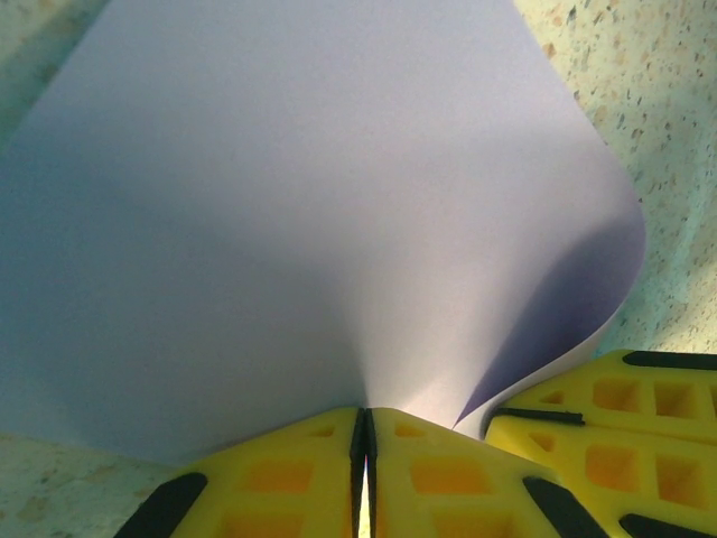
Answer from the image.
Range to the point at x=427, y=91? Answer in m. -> Roughly 0.074 m.
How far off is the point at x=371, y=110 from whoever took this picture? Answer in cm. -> Roughly 7.0 cm from the viewpoint.
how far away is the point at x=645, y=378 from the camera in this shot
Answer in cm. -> The camera is 10.7 cm from the point at x=645, y=378.
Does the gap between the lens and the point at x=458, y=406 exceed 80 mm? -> Yes
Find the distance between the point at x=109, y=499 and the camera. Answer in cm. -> 6.9 cm, roughly.
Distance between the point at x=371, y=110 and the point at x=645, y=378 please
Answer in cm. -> It comes to 9.5 cm.
